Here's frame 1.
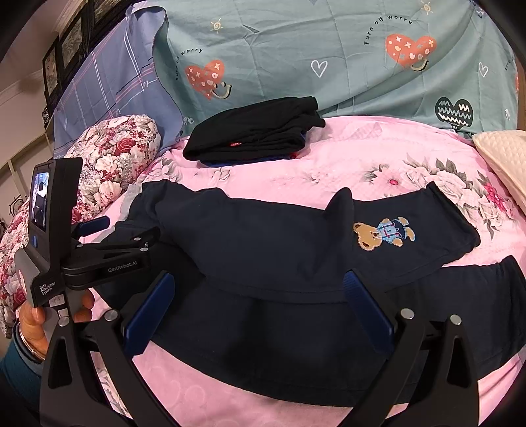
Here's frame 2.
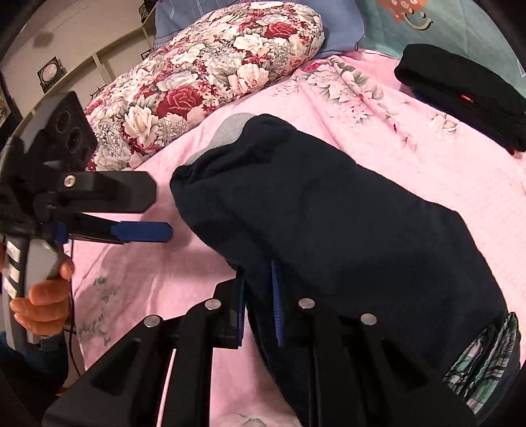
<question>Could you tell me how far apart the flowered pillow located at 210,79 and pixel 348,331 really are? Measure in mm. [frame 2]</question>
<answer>395 mm</answer>
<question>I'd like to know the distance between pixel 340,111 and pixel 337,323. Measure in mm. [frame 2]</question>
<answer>285 mm</answer>
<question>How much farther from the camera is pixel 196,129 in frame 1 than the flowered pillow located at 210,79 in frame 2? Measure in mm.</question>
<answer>133 mm</answer>
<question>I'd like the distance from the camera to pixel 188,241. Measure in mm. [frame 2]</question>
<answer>187 mm</answer>
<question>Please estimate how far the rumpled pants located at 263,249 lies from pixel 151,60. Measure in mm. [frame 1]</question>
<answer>724 mm</answer>
